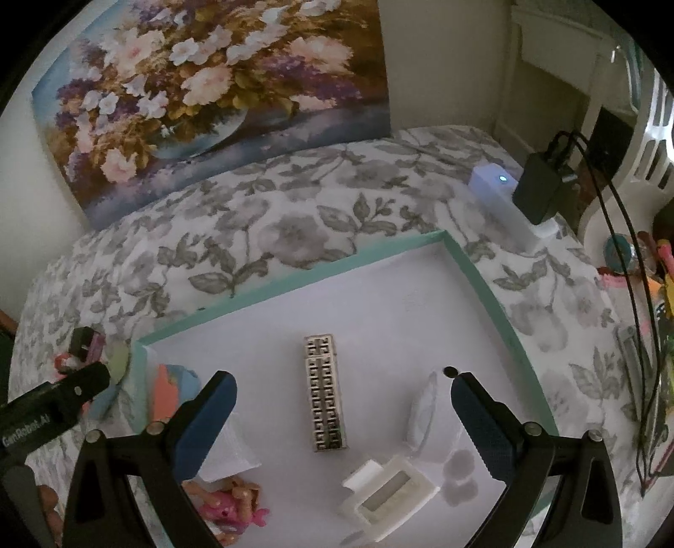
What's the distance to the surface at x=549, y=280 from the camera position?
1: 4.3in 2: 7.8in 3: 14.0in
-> 2
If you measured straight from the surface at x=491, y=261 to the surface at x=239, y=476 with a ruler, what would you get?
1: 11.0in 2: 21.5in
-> 1
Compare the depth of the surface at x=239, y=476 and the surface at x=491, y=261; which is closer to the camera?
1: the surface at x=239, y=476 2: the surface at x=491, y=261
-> 1
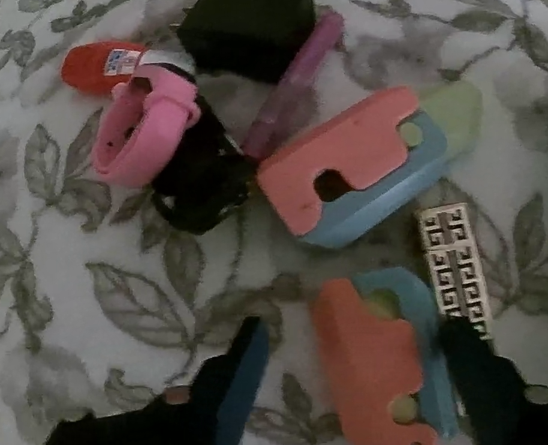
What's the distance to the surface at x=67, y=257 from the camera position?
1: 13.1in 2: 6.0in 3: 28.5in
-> 2
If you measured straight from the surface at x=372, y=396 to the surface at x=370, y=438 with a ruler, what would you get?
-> 0.6in
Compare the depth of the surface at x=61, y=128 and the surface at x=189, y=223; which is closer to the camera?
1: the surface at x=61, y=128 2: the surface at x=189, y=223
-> 2
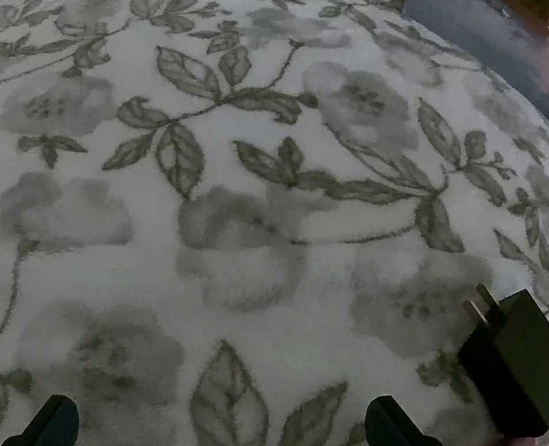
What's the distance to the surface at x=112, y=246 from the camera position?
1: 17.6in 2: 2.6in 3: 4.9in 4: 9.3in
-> 3
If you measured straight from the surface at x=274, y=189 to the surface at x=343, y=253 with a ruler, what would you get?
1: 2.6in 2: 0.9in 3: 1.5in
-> 3
